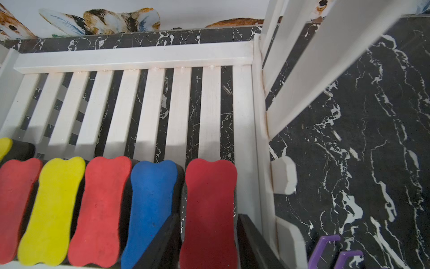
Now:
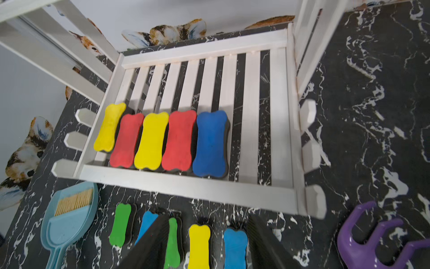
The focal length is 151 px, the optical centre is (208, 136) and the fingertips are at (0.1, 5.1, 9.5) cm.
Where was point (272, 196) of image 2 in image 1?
out of view
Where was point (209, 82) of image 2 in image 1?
[152, 108]
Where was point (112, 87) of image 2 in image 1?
out of view
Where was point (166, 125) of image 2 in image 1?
[79, 183]
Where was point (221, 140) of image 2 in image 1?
[167, 213]
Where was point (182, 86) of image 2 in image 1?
[113, 109]
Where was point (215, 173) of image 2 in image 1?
out of view
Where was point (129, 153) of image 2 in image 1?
[9, 235]
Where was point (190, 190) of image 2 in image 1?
out of view
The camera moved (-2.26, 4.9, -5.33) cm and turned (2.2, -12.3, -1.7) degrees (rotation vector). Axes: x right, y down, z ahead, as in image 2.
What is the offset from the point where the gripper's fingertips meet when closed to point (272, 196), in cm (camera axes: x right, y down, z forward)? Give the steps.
Match in image 1: out of view, so can't triangulate
Depth ≈ 14.0 cm
Right of the camera ≈ 5.9 cm
Down from the camera ≈ 5.2 cm
Offset = (right, down, depth) − fingertips = (5.9, 5.2, 14.0) − (0.1, 5.1, 9.5) = (5.8, 0.1, 4.5) cm
Would closing now pinch that exact spot? no
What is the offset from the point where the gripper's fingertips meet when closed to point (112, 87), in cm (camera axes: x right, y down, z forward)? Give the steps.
Match in image 1: out of view, so can't triangulate
Depth ≈ 25.9 cm
Right of the camera ≈ -16.4 cm
Down from the camera ≈ -7.8 cm
Offset = (right, down, depth) − fingertips = (-16.4, -7.8, 25.9) − (0.1, 5.1, 9.5) = (-16.5, -12.9, 16.4) cm
Would closing now pinch that exact spot? no
